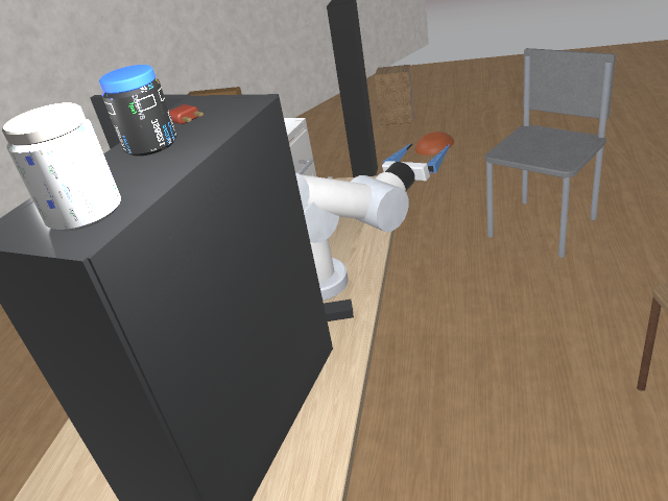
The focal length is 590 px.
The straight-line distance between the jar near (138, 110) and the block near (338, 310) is 25.9 inches.
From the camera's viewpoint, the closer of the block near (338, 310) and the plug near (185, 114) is the plug.
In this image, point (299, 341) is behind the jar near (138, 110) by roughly 11.9 inches.
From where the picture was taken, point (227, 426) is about 34.2 inches away.
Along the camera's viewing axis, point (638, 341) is 92.4 inches out.
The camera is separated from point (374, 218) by 51.0 inches.
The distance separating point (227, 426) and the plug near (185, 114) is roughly 18.2 inches.
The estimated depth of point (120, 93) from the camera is 29.8 inches.
